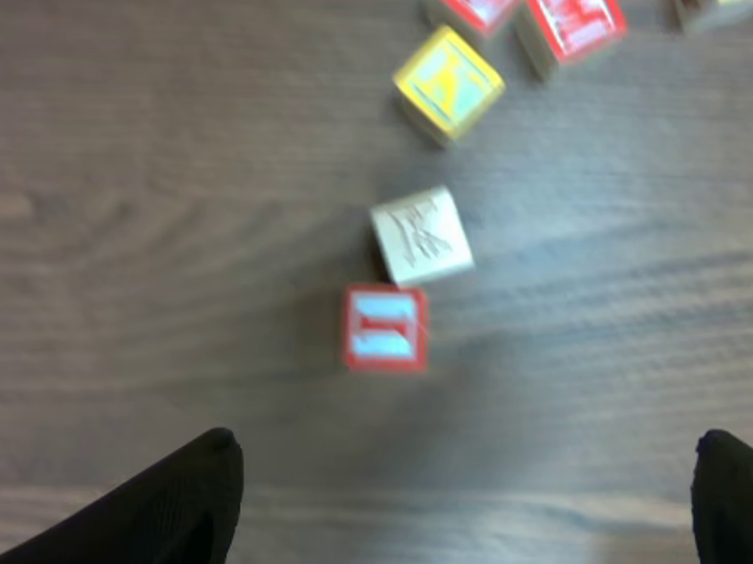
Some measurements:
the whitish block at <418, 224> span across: 3.0 cm.
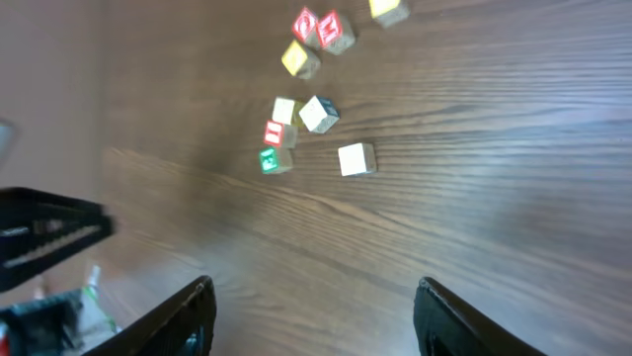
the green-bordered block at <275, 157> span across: 4.1 cm.
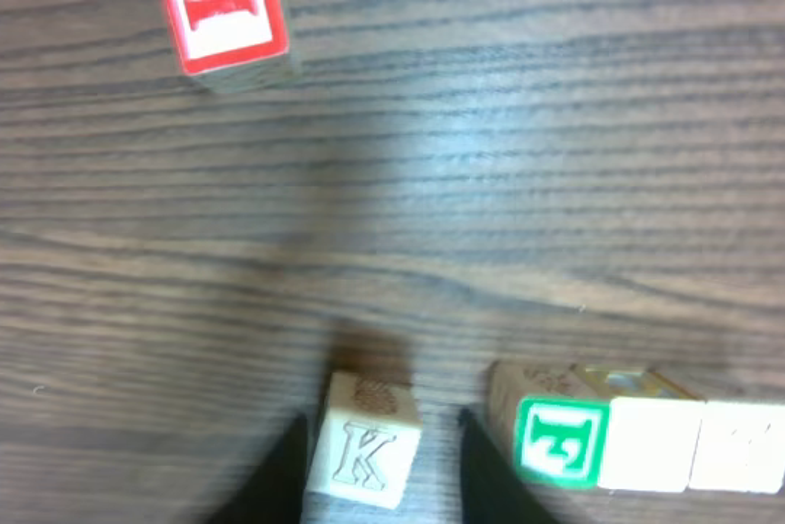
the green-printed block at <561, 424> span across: 2.9 cm.
